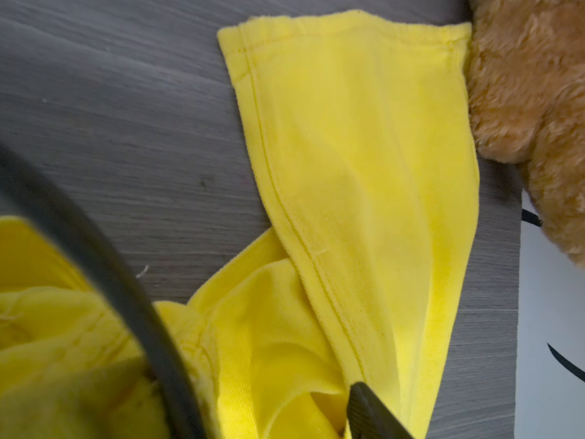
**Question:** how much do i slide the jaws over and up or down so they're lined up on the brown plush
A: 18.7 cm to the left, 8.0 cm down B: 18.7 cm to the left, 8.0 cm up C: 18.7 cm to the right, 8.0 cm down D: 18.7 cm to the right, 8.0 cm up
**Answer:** D: 18.7 cm to the right, 8.0 cm up

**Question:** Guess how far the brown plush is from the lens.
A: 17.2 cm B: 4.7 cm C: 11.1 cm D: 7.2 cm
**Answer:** A: 17.2 cm

